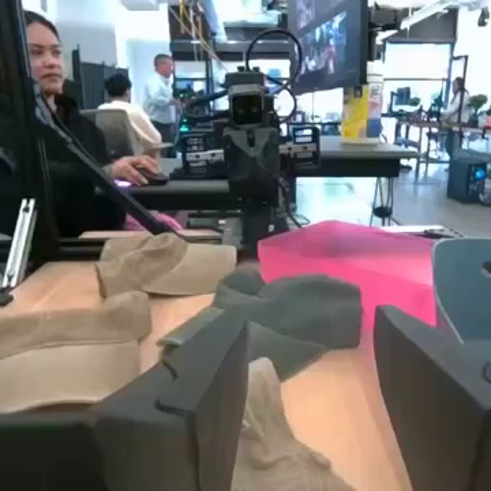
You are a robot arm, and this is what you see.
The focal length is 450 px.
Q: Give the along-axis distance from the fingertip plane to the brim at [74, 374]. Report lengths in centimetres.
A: About 20.9 cm, forward only.
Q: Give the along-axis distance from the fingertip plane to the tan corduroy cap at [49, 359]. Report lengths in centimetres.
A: About 22.4 cm, forward only.
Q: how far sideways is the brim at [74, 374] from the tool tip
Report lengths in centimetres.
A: 17.7 cm to the left, approximately.
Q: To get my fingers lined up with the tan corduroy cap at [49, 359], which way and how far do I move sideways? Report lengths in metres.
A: I'd say 0.204 m to the left.
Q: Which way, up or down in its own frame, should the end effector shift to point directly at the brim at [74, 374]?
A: The gripper should go down.
